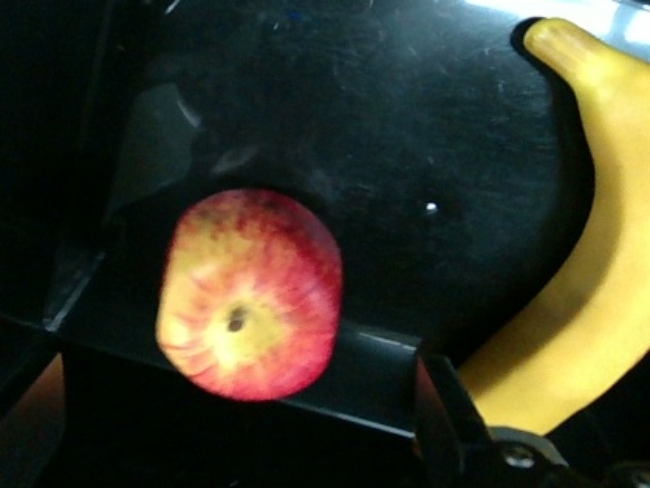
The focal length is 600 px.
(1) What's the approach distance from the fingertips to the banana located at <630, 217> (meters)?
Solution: 0.06 m.
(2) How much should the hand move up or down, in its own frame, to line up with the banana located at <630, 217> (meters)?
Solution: Up 0.04 m.
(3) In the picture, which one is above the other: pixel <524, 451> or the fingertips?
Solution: The fingertips.
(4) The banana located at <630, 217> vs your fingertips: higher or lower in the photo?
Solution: Higher.
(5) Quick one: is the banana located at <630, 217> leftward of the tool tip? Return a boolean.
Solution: False
